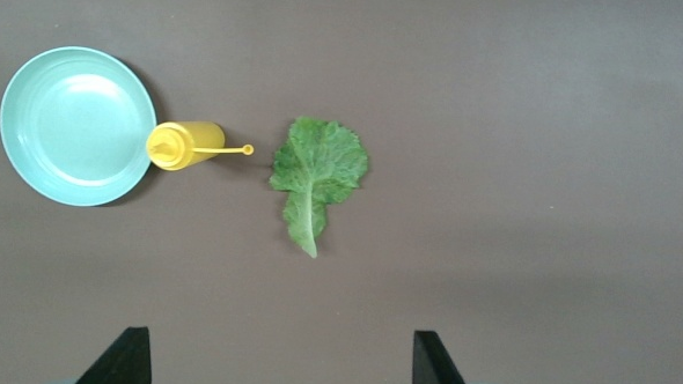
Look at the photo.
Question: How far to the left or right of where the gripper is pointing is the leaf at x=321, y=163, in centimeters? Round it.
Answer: 2 cm right

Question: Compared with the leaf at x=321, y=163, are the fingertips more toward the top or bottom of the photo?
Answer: bottom

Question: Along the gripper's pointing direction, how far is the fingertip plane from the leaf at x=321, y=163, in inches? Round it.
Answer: 16 in

